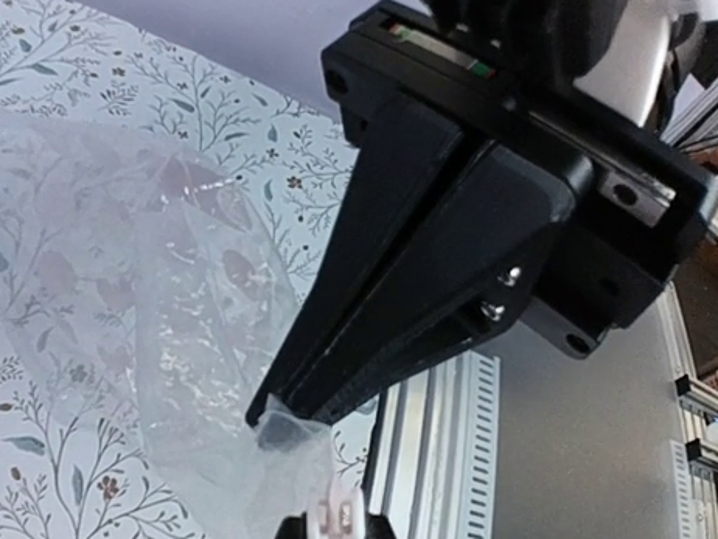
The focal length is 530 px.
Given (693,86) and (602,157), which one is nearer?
(602,157)

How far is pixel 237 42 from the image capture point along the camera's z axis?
66.8 cm

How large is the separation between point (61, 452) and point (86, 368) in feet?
0.226

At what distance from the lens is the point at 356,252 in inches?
4.22

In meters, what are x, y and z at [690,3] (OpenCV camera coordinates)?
(0.057, -0.045, 0.071)

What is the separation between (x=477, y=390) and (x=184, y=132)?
412mm

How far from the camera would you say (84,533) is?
0.292m

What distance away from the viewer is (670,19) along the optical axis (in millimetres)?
78

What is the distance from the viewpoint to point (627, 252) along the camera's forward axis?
11.1cm

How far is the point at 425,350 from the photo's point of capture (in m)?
0.133

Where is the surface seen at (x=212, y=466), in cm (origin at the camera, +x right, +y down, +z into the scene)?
(-10.5, 14.3, 35.5)

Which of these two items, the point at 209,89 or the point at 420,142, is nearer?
the point at 420,142

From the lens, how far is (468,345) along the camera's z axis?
0.141 meters

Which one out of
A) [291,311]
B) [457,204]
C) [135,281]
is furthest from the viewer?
[291,311]

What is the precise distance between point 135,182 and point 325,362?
17.03 inches

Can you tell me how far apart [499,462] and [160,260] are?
370 mm

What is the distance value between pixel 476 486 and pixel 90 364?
35.1cm

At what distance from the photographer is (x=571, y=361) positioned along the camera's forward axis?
0.623 metres

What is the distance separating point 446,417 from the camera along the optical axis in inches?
19.19

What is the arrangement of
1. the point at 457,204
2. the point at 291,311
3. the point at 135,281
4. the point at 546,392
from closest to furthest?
1. the point at 457,204
2. the point at 135,281
3. the point at 291,311
4. the point at 546,392

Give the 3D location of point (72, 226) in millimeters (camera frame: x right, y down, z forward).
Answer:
(-249, -38, 415)

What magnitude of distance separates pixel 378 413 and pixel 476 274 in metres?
0.381

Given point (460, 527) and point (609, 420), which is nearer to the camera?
point (460, 527)
